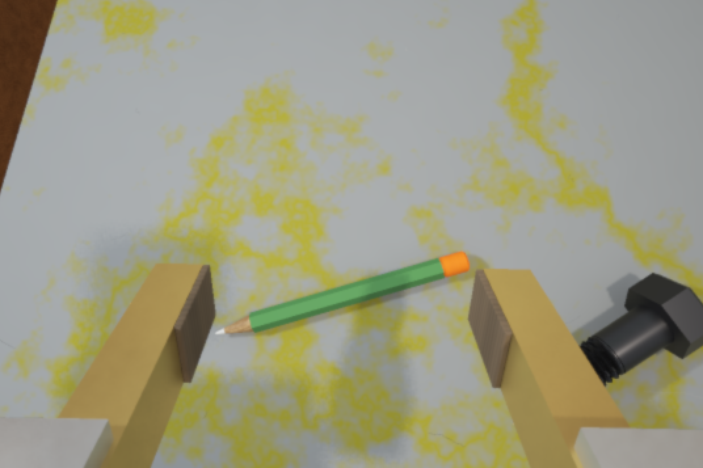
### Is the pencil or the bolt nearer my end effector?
the pencil

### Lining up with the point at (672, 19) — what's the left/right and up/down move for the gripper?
right: 16.8 centimeters, up: 5.9 centimeters

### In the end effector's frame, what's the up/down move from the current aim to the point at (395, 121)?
up: 1.2 centimeters

